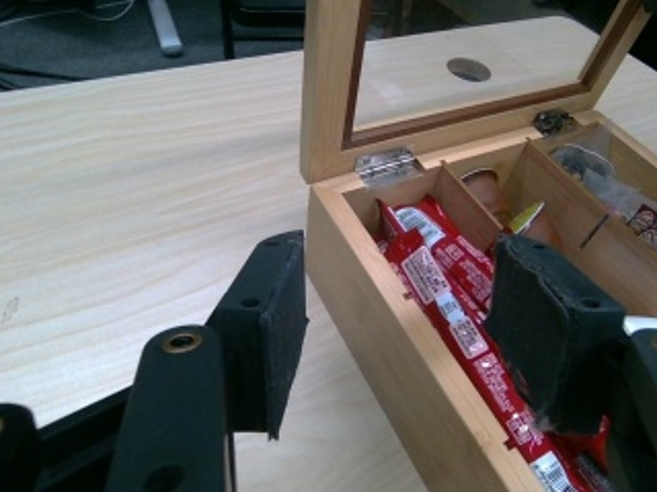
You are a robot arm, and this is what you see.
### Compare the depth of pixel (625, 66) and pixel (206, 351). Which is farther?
Pixel (625, 66) is further away.

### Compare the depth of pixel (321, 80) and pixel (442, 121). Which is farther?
Pixel (442, 121) is further away.

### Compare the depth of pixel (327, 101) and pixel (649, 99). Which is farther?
Pixel (649, 99) is further away.

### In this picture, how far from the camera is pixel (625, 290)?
It's 24.1 centimetres away.

